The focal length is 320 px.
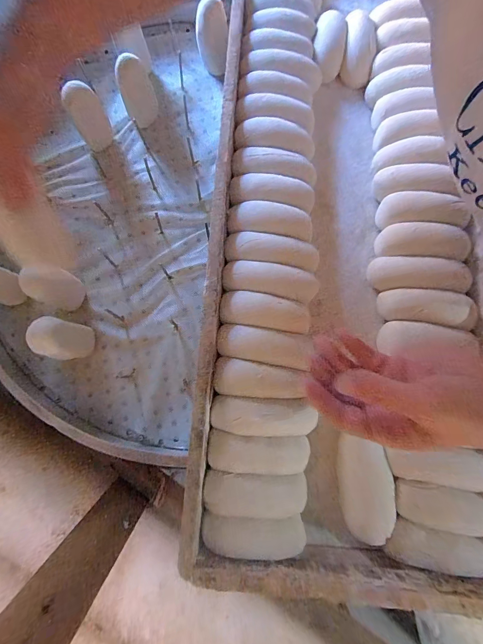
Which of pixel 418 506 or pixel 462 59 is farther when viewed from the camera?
pixel 418 506

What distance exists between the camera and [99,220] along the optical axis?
45.1 cm

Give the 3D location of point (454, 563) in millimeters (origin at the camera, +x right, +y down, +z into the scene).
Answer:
(179, 198, 291)

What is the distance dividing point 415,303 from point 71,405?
43.4 centimetres

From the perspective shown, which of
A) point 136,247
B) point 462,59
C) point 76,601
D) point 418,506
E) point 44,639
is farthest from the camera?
point 136,247

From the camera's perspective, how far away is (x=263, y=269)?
0.331 meters

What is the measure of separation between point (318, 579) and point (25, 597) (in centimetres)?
23.0

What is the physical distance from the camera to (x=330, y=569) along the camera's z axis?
294mm

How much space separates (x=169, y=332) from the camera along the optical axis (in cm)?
43.7

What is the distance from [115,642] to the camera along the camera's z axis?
306mm

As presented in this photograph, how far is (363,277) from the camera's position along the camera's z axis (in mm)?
366

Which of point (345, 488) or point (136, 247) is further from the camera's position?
point (136, 247)

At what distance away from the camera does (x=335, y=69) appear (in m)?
0.389

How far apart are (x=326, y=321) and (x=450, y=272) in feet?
0.443

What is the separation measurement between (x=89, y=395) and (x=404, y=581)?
0.388 m

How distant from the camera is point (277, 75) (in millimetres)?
367

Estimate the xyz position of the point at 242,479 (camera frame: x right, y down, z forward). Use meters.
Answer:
(0.000, 0.137, 0.302)

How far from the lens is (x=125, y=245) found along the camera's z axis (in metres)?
0.452

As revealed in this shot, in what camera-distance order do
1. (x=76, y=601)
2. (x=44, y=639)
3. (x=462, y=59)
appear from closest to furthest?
1. (x=462, y=59)
2. (x=44, y=639)
3. (x=76, y=601)

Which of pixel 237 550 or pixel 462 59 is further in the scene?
pixel 237 550

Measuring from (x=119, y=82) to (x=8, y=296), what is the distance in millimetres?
366

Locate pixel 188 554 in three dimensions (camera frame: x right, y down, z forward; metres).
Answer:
(-0.045, 0.188, 0.283)

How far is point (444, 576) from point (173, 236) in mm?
467
